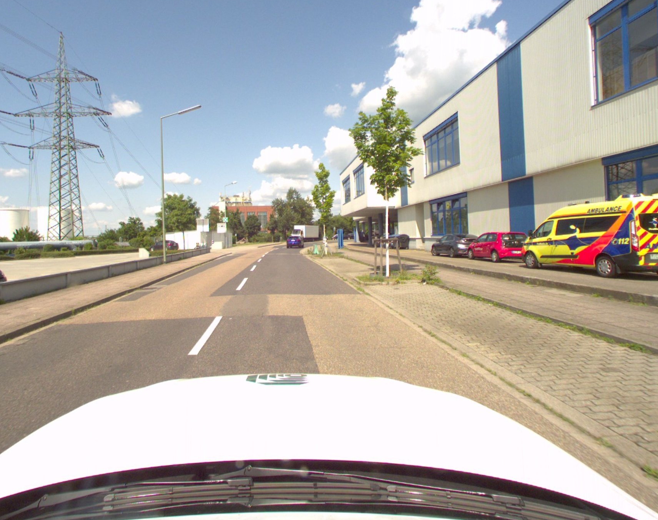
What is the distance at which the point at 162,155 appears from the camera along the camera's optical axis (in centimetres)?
1986

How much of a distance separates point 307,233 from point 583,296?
72002 mm

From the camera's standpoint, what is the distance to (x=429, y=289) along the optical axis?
33.6ft

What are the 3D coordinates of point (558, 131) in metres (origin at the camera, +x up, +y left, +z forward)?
(5.44, -9.51, 17.23)

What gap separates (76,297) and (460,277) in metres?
10.5

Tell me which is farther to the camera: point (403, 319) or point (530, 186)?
point (530, 186)

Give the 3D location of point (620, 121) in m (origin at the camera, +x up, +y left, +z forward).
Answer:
(4.80, -9.89, 14.36)

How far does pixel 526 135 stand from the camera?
19209 millimetres

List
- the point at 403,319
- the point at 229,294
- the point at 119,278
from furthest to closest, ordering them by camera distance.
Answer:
the point at 119,278
the point at 229,294
the point at 403,319

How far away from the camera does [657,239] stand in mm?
11769

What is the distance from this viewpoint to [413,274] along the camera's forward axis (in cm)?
1283

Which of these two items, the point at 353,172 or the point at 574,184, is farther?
the point at 353,172

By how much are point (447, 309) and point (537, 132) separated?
14623 mm

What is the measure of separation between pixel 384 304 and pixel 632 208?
28.1 feet

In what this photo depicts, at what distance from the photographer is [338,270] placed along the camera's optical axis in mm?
16634

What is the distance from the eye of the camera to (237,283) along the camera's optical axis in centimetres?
1150

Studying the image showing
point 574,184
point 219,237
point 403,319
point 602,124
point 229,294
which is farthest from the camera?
point 219,237

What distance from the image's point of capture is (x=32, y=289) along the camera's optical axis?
29.8 ft

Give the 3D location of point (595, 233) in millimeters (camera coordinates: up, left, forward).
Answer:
(880, -8073, 13009)

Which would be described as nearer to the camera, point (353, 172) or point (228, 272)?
point (228, 272)

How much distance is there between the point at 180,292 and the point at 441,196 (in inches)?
917

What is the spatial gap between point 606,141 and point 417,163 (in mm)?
19028

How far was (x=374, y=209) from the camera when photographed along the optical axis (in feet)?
132
